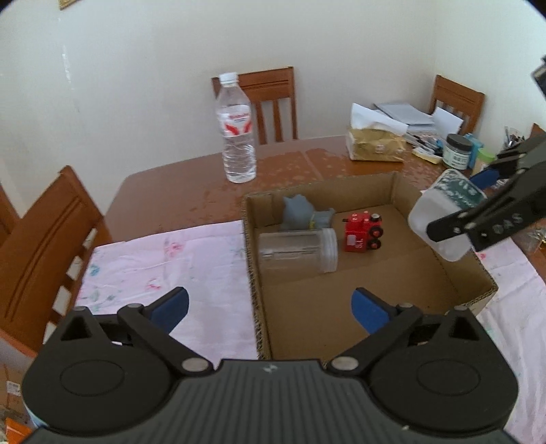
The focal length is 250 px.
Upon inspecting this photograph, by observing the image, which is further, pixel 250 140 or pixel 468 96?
pixel 468 96

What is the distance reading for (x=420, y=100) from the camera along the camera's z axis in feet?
4.09

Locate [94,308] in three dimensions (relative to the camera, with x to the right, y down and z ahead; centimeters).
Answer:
(-25.9, 11.6, 29.8)

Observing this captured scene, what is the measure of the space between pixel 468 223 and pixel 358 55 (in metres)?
1.33

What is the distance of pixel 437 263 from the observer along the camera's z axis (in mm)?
286

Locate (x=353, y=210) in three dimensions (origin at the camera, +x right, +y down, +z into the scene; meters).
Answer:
(0.133, -0.031, 0.394)

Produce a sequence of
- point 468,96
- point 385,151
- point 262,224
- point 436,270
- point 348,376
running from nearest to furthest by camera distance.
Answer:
point 348,376
point 436,270
point 262,224
point 385,151
point 468,96

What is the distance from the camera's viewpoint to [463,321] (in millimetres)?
71

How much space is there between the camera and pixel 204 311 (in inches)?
11.53

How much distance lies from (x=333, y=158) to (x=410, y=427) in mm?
574

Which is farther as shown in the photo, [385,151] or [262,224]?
[385,151]

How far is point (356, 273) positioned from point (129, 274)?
0.33 metres

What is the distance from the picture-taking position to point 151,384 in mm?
48

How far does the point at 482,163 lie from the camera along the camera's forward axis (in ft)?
1.36

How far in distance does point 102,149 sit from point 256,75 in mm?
889

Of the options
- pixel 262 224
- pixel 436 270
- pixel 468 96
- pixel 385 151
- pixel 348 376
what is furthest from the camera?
pixel 468 96

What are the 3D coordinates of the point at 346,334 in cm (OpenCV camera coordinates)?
(8.0, 11.0, 24.3)

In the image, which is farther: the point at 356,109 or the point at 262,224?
the point at 356,109

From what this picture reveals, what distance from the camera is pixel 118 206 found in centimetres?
50.5

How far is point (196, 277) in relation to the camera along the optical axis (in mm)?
334

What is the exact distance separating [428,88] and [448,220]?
162.0 centimetres

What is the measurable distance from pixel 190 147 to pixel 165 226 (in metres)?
0.93

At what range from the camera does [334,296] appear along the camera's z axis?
0.28m
